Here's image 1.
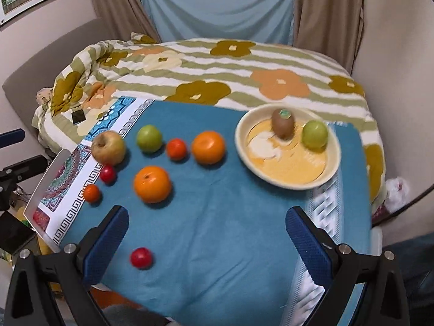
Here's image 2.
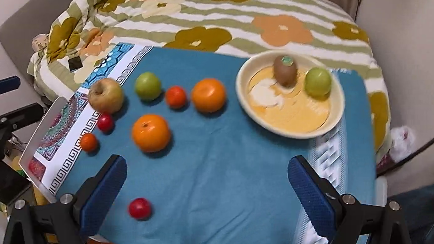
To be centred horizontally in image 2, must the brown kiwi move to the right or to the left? left
